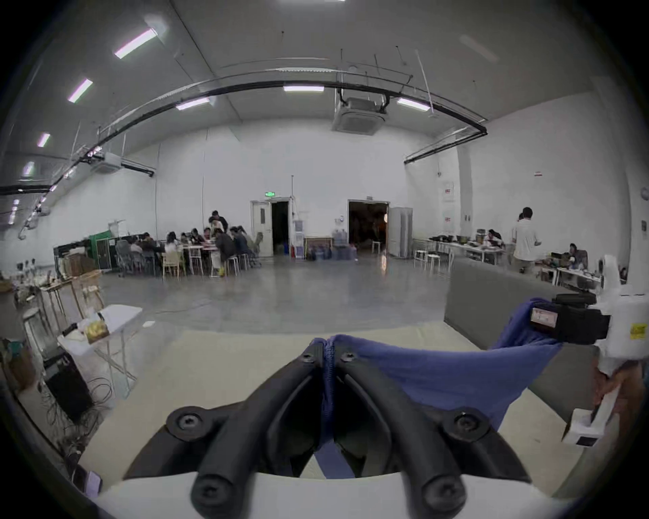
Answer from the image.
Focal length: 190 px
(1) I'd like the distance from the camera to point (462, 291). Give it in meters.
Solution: 1.075
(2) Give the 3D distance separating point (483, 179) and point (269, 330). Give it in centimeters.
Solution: 833.9
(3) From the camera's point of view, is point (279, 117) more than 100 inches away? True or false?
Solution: true
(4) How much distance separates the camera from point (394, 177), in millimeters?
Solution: 6870
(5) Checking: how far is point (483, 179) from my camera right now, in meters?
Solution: 5.238
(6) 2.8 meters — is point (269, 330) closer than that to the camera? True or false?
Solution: true
